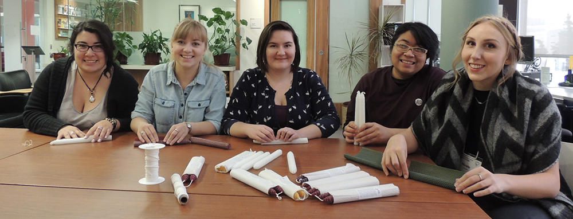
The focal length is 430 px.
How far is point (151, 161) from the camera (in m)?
1.36
